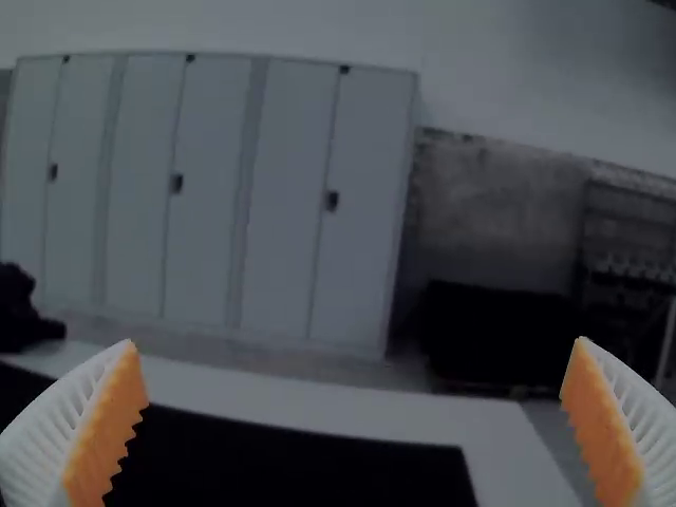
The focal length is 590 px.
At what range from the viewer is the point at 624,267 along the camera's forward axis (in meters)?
3.813

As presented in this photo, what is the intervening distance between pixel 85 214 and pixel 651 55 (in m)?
4.302

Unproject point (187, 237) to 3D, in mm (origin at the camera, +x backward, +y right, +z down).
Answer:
(-3578, -997, -172)

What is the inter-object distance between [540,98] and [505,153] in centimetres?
48.3

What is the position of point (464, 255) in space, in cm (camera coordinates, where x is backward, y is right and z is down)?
(-396.6, 81.3, -6.5)

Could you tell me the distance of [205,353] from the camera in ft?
11.024

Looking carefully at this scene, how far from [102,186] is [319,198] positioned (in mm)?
1458

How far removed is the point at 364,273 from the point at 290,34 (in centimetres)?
166.0

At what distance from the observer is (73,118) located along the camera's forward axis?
3467 mm

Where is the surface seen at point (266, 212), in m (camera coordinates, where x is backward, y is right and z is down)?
(-3.524, -0.479, -0.313)

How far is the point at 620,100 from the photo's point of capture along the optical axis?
3698 millimetres

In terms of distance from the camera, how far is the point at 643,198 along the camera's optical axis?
380.3cm

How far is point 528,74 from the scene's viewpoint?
12.085ft

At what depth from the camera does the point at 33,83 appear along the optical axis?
3.431 m

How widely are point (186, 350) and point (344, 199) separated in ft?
4.298

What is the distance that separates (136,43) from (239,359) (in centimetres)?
229.8

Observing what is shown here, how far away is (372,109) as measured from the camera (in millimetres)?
3385

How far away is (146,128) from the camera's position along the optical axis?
346.2 cm
